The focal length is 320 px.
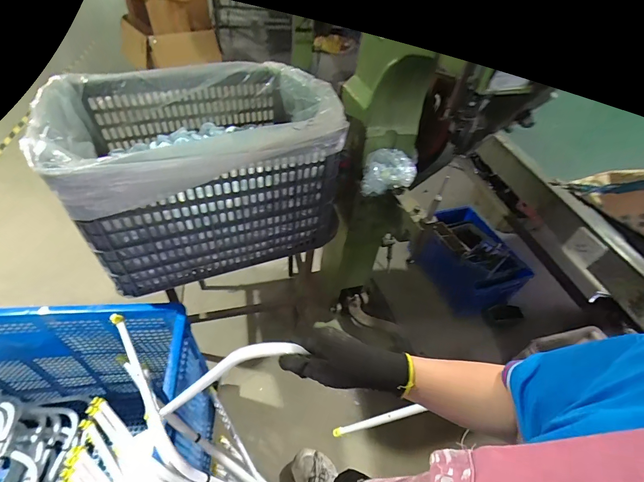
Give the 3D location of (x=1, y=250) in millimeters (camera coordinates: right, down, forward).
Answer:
(-1632, 51, 1626)

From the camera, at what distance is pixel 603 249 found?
0.886 metres

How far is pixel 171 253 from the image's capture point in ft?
2.580

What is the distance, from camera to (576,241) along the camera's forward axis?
93.3 centimetres

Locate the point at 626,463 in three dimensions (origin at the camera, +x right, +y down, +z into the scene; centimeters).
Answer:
(15.7, 11.5, 16.5)

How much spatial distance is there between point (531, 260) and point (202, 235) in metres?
1.669

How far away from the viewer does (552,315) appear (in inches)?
71.70

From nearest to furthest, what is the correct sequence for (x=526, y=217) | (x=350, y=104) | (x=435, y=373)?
(x=435, y=373)
(x=350, y=104)
(x=526, y=217)

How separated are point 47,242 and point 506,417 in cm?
212.2

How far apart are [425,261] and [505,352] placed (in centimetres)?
61.2

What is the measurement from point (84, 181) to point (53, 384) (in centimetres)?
96.7

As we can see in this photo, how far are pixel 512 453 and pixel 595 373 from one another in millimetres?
109

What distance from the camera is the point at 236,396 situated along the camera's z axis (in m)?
1.331

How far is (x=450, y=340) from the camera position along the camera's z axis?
1.564 metres

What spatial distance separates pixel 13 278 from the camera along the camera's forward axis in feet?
5.616

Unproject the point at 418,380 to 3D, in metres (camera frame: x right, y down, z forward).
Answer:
(0.115, 0.165, 0.379)

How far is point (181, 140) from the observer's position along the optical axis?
0.904 meters

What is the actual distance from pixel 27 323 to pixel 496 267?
6.094ft

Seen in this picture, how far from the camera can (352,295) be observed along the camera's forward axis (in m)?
1.556

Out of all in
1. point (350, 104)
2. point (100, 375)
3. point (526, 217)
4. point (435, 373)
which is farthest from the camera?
point (526, 217)

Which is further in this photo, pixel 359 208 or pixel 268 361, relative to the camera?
pixel 268 361

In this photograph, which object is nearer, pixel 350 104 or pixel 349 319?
pixel 350 104

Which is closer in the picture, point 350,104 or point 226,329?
point 350,104
